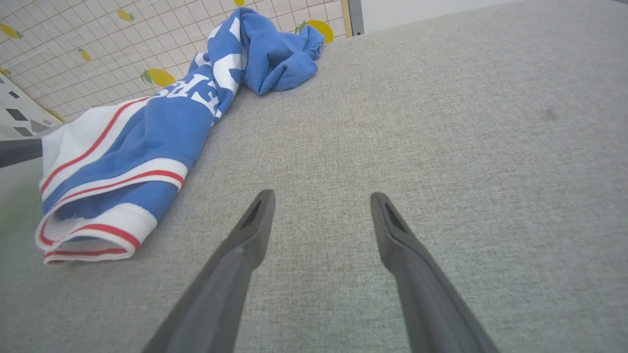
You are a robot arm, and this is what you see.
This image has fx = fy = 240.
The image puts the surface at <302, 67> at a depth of 25 centimetres.
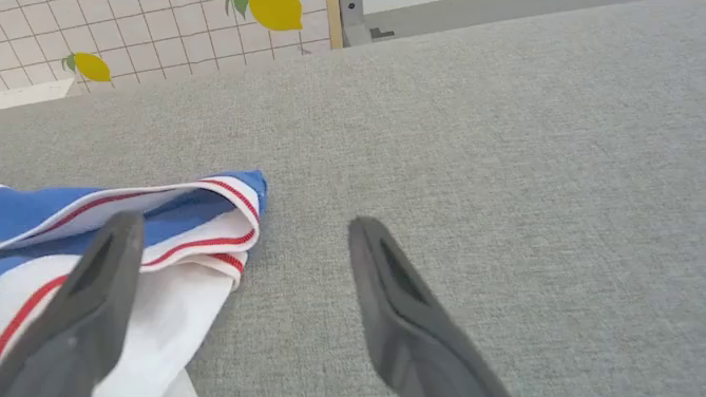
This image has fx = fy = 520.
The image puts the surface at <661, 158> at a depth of 25 centimetres.
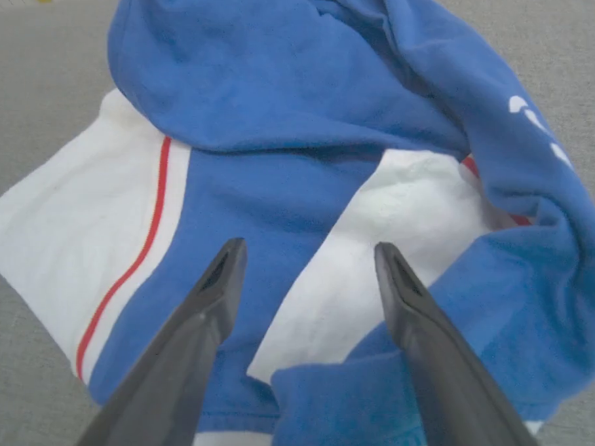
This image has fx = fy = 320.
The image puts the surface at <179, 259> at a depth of 15 centimetres.
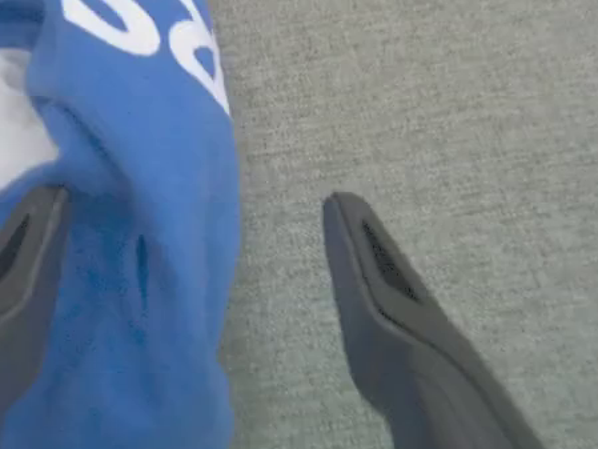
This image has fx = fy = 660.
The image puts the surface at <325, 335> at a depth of 14 centimetres.
